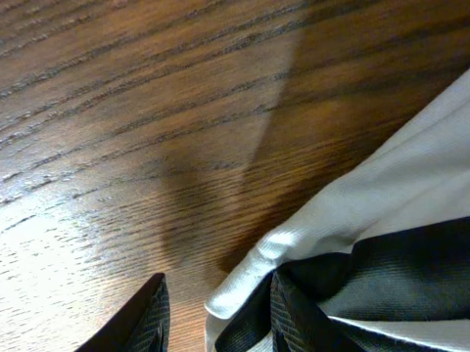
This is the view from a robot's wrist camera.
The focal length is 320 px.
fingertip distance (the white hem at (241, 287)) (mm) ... 7
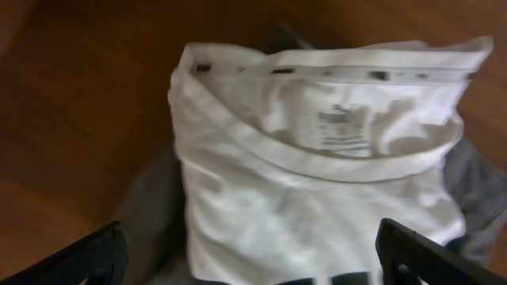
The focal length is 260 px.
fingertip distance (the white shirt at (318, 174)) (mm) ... 62
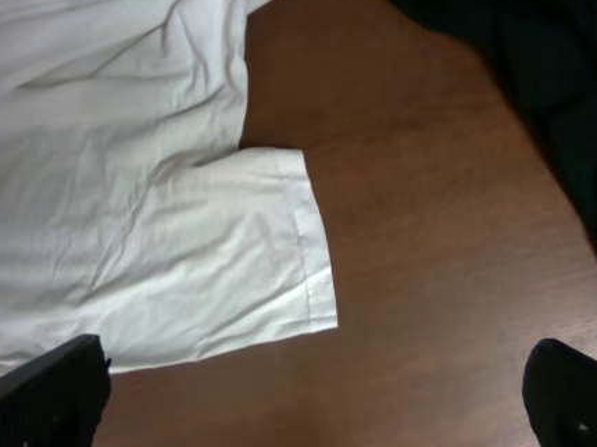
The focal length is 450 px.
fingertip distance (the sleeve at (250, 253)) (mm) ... 272
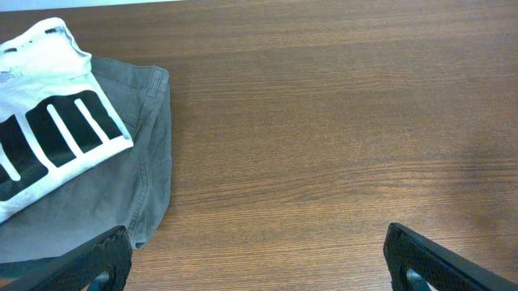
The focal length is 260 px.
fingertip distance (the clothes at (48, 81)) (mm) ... 344
